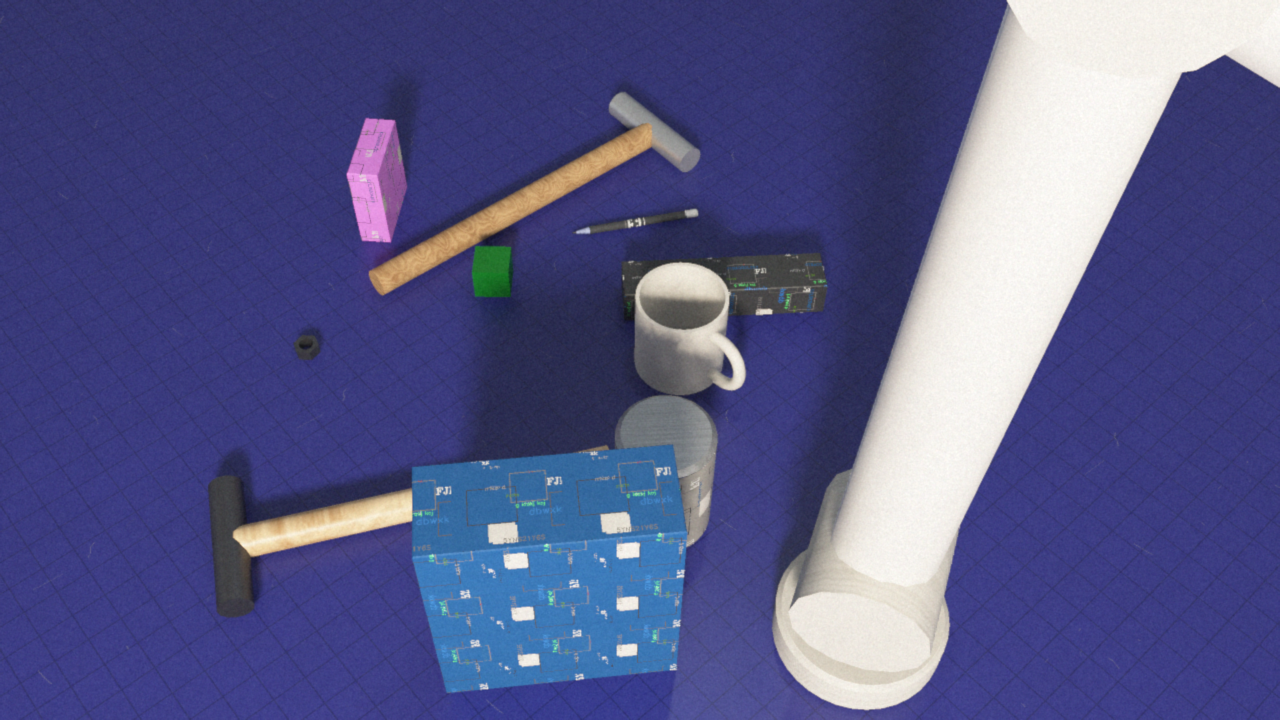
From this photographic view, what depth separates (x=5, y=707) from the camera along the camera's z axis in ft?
2.86

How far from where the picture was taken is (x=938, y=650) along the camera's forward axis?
34.28 inches

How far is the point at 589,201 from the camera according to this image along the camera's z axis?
119.8 centimetres

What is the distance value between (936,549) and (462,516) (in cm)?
29.0

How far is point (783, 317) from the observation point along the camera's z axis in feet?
3.64

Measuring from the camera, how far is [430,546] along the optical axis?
29.07 inches

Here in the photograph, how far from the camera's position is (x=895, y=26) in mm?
1379

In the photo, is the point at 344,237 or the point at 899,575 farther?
the point at 344,237

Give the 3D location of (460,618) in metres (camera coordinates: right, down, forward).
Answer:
(-0.115, 0.166, 0.798)

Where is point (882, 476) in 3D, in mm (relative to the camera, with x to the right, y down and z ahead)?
(139, 67, 714)

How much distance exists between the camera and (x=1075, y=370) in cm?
107.4

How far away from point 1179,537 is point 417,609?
59.0 centimetres

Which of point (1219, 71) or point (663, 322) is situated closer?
point (663, 322)

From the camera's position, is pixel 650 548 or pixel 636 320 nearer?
pixel 650 548

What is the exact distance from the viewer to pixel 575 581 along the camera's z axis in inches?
30.62

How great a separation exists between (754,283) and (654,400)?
0.22 m

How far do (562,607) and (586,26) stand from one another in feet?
2.55
